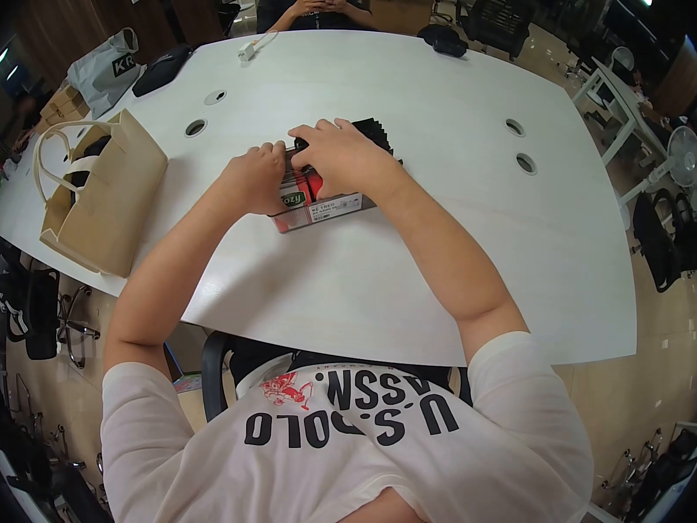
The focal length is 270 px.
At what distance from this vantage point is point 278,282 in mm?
405

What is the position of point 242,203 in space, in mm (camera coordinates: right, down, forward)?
(-120, -66, 281)

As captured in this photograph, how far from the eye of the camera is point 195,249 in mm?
257

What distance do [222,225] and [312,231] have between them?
0.573 feet

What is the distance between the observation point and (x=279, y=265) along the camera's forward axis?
0.414m

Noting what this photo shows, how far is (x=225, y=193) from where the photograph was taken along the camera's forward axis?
269 millimetres

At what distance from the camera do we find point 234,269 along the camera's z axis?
40.5 centimetres

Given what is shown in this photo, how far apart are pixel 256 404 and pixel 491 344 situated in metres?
0.306

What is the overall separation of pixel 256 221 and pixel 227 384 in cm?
37.2

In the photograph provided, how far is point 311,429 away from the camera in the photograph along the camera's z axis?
251 mm

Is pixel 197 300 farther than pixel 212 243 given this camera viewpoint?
Yes

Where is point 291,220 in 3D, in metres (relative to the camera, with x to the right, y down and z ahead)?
(-0.090, -0.064, 0.412)

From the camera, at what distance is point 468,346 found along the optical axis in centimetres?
32.0

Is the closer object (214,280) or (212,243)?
(212,243)

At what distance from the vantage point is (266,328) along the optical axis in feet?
1.247

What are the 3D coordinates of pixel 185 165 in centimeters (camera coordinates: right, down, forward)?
(-37.2, -22.0, 50.0)

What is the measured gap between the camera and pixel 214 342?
1.636 ft

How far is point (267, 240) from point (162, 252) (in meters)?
0.199

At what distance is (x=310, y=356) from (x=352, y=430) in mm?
227

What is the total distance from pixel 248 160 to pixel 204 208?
0.092 m
